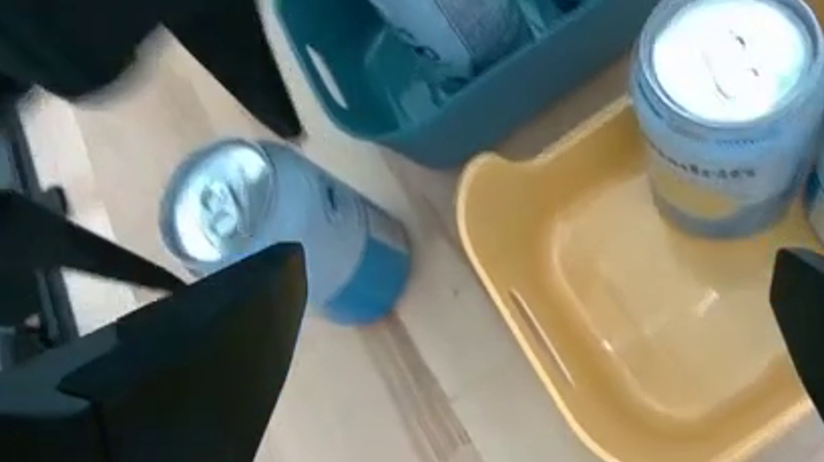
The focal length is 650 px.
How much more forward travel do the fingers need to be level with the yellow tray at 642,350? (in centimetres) 14.9 cm.
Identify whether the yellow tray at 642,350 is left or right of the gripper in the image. Right.
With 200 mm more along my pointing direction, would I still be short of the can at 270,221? No.
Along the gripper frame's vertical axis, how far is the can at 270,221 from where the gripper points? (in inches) Down 2.2 in.
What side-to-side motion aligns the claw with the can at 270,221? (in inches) Left 3.6 in.
